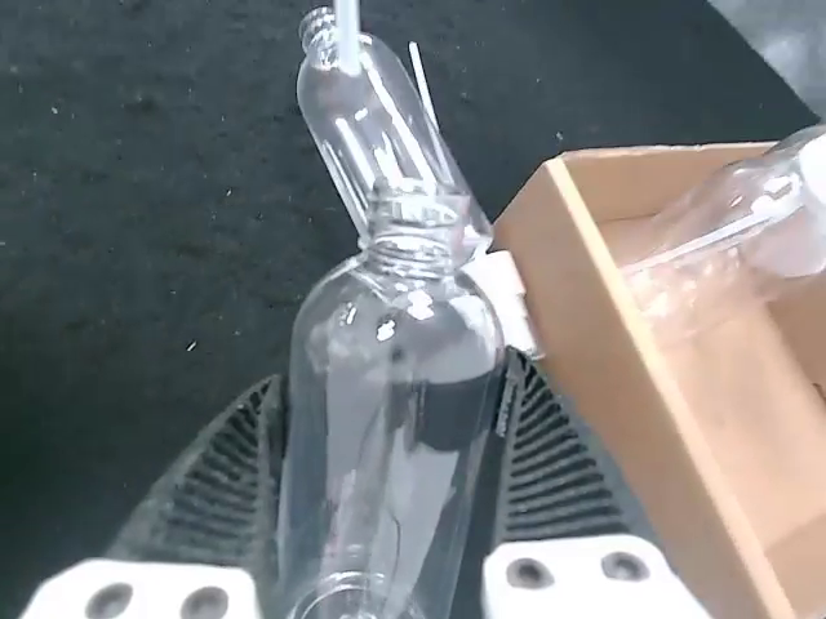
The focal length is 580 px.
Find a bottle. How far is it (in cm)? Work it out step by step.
Location: (741, 239)
Edge pixels: (711, 175), (770, 300)
Apparent size = sqrt((770 - 711)^2 + (300 - 175)^2) = 138 px
Real size ≈ 4.2 cm
Depth = focal length * real size / apparent size = 580 * 4.2 / 138 = 17.7 cm
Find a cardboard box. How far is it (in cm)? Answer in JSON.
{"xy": [710, 419], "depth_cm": 23.5}
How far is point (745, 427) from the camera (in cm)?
23.9
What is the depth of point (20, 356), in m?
0.161
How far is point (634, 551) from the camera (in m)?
0.079
